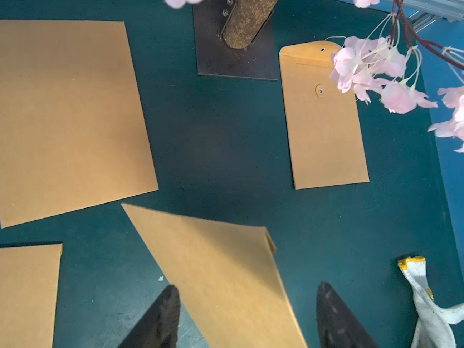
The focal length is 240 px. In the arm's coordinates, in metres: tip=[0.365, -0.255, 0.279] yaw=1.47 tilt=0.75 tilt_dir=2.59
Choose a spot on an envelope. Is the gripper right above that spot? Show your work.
Envelope: at (322, 120)
Where the gripper would land: (176, 226)
Error right in the picture: about 0.256 m
Error up in the picture: about 0.171 m
Picture right, in the arm's axes = (cos(yaw), sin(yaw)) = (cos(1.47), sin(1.47)) = (0.101, 0.995)
Picture up, in the arm's axes = (-sin(yaw), cos(yaw)) = (-0.995, 0.101)
Move = error right * picture right + error up * picture up = 0.256 * (0.101, 0.995) + 0.171 * (-0.995, 0.101) = (-0.144, 0.272) m
New position = tip + move = (0.365, -0.255) + (-0.144, 0.272) = (0.221, 0.017) m
Length of the move = sqrt((-0.144)^2 + 0.272^2) = 0.308 m
Lined up (within 0.02 m)? 0.308 >= 0.02, so no
